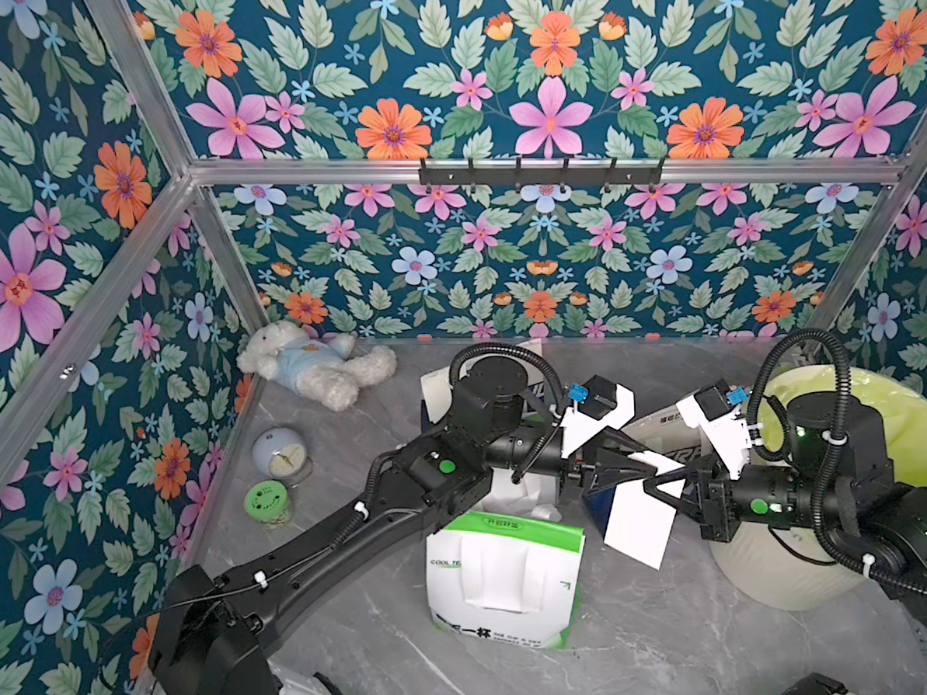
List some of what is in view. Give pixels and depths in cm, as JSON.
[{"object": "white blue plush bear", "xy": [318, 368], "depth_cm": 106.8}]
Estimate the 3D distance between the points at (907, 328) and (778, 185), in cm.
33.2
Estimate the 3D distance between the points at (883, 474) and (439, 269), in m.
0.86
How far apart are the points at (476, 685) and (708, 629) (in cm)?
35.4
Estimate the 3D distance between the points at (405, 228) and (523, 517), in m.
0.63
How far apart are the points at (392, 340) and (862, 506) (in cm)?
98.5
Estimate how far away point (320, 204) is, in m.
1.01
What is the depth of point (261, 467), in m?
0.96
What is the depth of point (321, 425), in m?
1.09
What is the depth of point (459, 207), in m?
1.02
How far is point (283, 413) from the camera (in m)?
1.11
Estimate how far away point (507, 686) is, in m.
0.81
